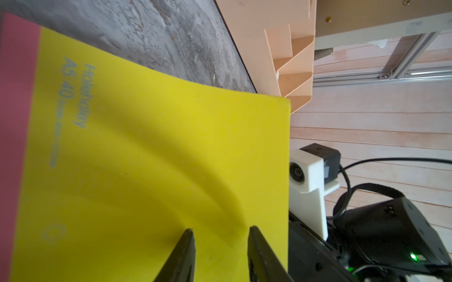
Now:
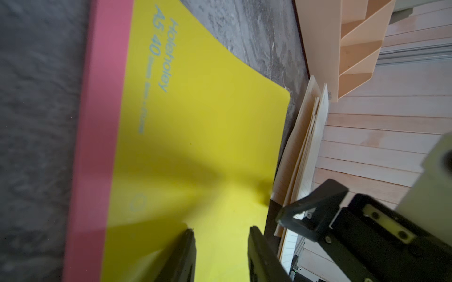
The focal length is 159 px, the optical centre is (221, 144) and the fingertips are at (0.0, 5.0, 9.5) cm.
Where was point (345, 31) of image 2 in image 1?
[280, 64]
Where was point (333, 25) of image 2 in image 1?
[267, 60]
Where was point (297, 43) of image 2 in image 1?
[242, 72]
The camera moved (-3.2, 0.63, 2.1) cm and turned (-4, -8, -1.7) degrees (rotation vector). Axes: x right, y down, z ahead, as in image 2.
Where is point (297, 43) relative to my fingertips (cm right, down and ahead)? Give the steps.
Same point in image 1: (242, 72)
Lens distortion: small
Corrected for the turn = (242, 72) rotated by (4, 8, 1.7) degrees = (269, 57)
Shift in x = 269 − 297 = -28 px
Pixels from centre = 269 − 221 = 48 px
Depth = (focal length × move right − pixels from centre × move ahead) / shift = (159 × (-3.2) − 48 × 2.1) / (-28) = (-508.8 − 100.8) / (-28) = -609.6 / (-28) = 21.8 cm
Right of the camera ≈ 10.4 cm
Down from the camera ≈ -13.0 cm
Offset = (right, down, depth) − fingertips = (10.4, -13.0, 21.8) − (0.0, 5.0, 9.5) = (10.4, -18.0, 12.3) cm
Between the fingers? no
